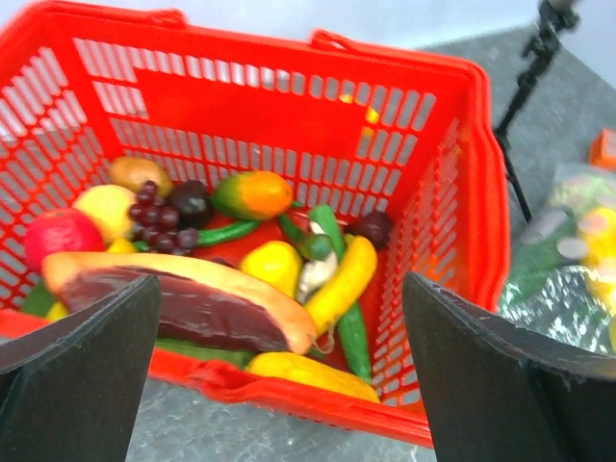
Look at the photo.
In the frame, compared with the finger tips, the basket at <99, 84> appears higher.
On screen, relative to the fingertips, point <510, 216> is higher.
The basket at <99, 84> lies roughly 432mm from the fingertips.
